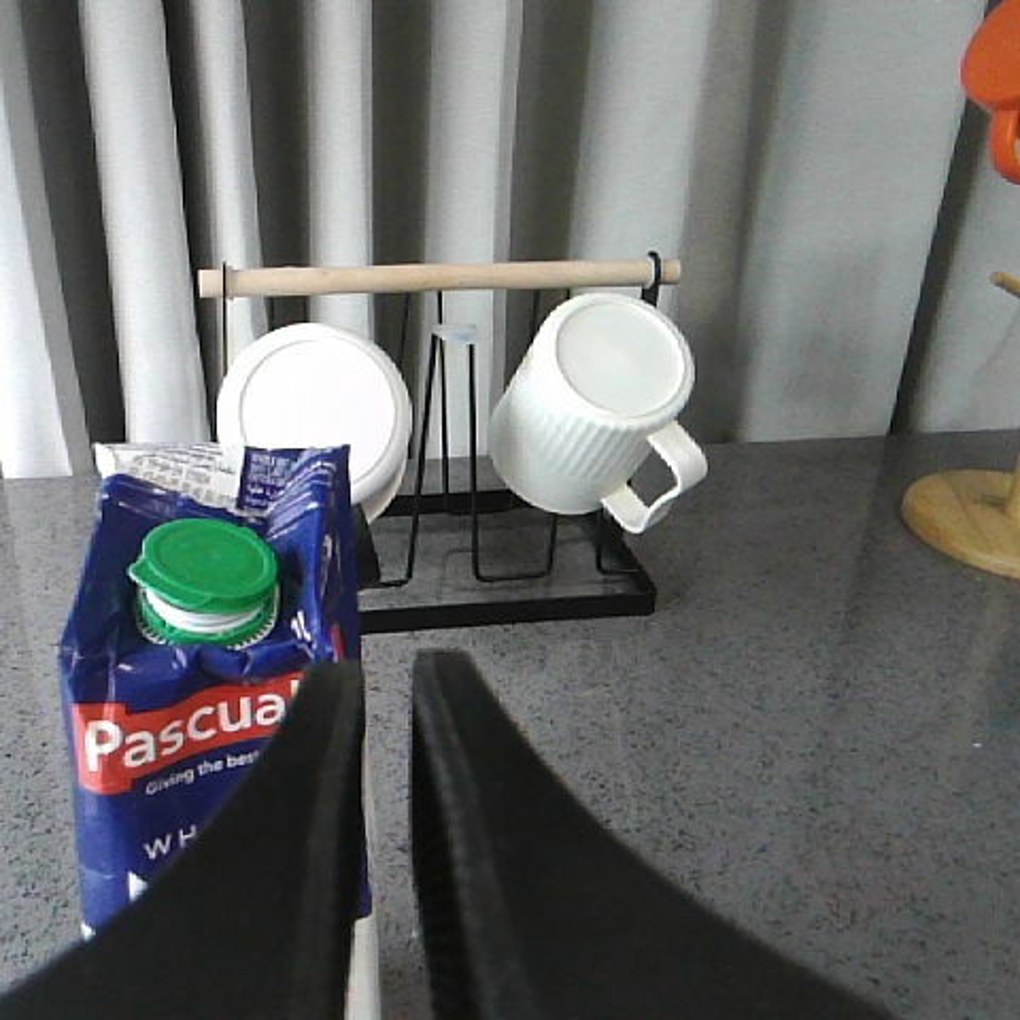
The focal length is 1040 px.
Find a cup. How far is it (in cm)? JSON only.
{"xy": [593, 398], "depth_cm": 48.2}
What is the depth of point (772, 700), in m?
0.501
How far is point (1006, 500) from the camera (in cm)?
66.3
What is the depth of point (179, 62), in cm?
61.9
